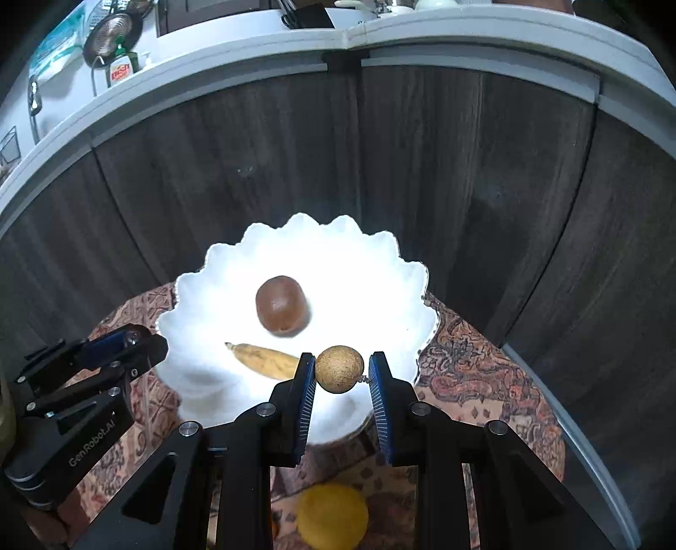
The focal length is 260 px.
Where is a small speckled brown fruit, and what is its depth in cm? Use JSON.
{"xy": [339, 365], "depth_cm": 11.1}
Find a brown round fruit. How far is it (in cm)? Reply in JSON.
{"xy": [282, 310], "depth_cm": 26.0}
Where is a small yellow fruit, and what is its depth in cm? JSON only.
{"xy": [332, 514], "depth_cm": 12.8}
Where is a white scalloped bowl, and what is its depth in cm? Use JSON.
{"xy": [364, 295], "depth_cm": 30.1}
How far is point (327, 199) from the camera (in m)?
0.49
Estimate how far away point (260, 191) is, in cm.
41.6
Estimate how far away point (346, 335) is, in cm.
28.0
